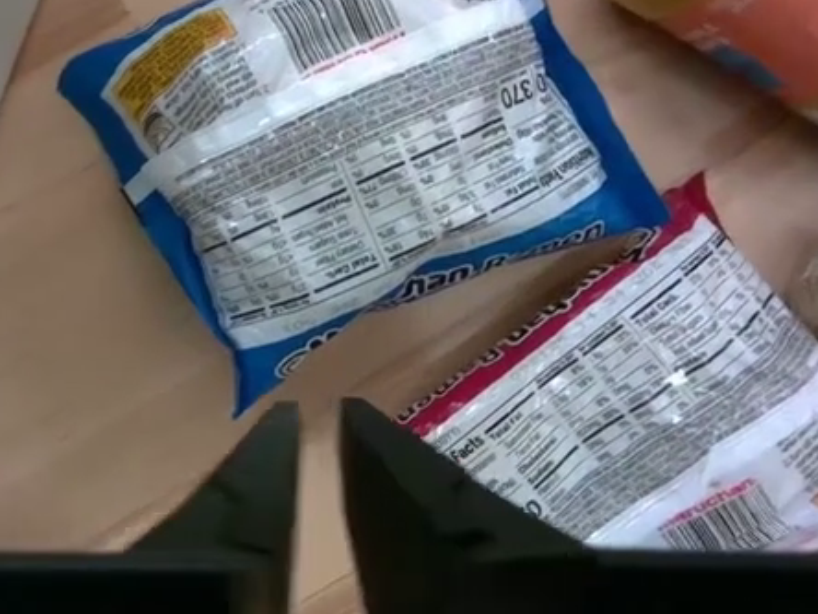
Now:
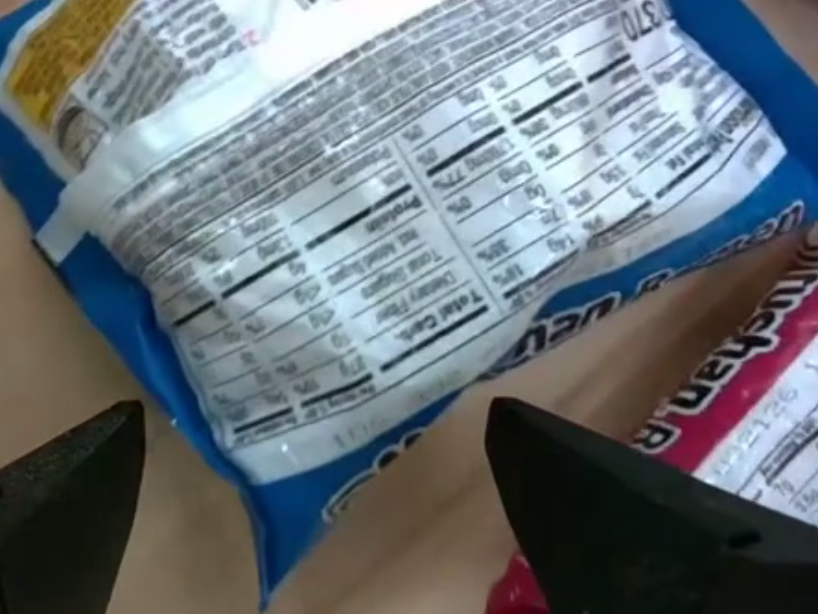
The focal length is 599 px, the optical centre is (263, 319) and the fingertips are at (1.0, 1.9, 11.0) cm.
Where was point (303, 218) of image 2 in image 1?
[282, 200]
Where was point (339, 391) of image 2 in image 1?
[290, 301]
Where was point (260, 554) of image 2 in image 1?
[236, 387]
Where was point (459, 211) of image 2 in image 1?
[371, 207]
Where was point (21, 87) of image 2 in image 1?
[123, 93]
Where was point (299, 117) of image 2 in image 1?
[286, 141]
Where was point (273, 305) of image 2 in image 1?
[259, 248]
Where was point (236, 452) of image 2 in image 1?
[230, 330]
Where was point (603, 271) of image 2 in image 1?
[456, 251]
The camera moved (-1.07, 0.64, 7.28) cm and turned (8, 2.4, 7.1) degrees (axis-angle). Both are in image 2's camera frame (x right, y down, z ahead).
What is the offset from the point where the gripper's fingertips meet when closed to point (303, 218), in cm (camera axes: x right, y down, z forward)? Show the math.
Same point in image 1: (282, 200)
Lens distortion: small
Corrected for the turn = (282, 200) rotated by (-8, -2.4, -7.1) degrees = (247, 285)
Parallax in y = 285 − 218 = 67 px
Pixels from centre = 285 − 319 = -34 px
Depth = (focal length × move down − pixels from centre × move ahead) / parallax = (599 × 0.64 − (-34) × 7.28) / 67 = (383.36 − (-247.52)) / 67 = 630.88 / 67 = 9.4 cm
Right of the camera = (x − centre x) × depth / focal length = (303 − 263) × 9.4 / 599 = 0.6 cm
Down from the camera = (y − centre y) × depth / focal length = (218 − 319) × 9.4 / 599 = -1.6 cm
Offset = (right, down, depth) − fingertips = (0.6, -1.6, 9.4) − (1.0, 1.9, 11.0) = (-0.4, -3.5, -1.6) cm
Is that point where the fingertips would close? no
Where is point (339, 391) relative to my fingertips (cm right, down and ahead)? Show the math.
Same point in image 1: (290, 301)
Lens distortion: small
Corrected for the turn = (290, 301) rotated by (-8, -2.4, -7.1) degrees = (268, 383)
Parallax in x = 268 − 339 = -71 px
Pixels from centre = 268 − 263 = 5 px
Depth = (focal length × move right − pixels from centre × move ahead) / parallax = (599 × (-1.07) − 5 × 7.28) / (-71) = (-640.93 − 36.4) / (-71) = -677.33 / (-71) = 9.5 cm
Right of the camera = (x − centre x) × depth / focal length = (339 − 263) × 9.5 / 599 = 1.2 cm
Down from the camera = (y − centre y) × depth / focal length = (391 − 319) × 9.5 / 599 = 1.1 cm
Offset = (right, down, depth) − fingertips = (1.2, 1.1, 9.5) − (1.0, 1.9, 11.0) = (0.2, -0.8, -1.5) cm
Is that point where the fingertips would close? maybe
